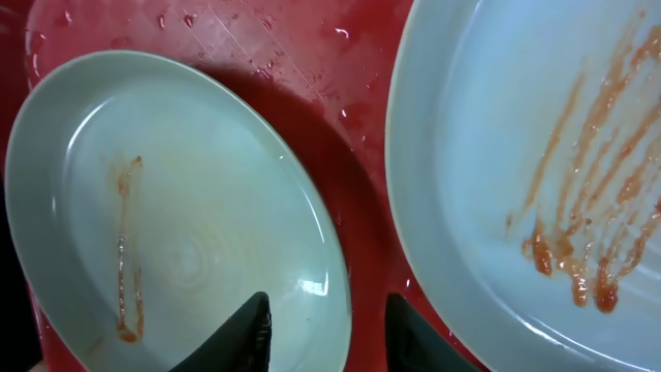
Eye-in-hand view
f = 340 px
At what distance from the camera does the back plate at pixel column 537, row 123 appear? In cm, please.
It's roughly 9.9 cm from the lens.
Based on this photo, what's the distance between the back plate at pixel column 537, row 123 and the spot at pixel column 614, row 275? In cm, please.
Roughly 5.4 cm.
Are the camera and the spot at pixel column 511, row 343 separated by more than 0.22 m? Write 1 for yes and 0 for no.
0
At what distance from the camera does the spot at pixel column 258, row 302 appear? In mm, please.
I'd estimate 83 mm.
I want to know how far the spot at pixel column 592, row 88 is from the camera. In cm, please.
It's about 9.3 cm away.
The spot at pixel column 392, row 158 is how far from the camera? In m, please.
Looks like 0.104 m.
